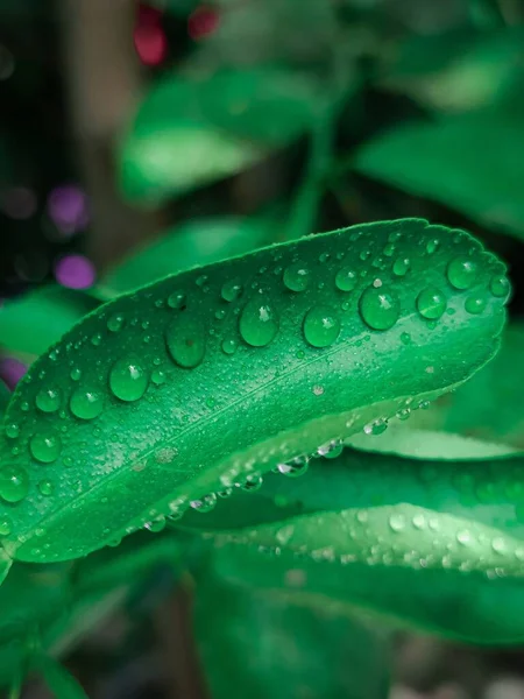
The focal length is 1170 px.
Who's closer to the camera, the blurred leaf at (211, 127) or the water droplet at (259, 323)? The water droplet.
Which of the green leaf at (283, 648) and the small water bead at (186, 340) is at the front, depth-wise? The small water bead.
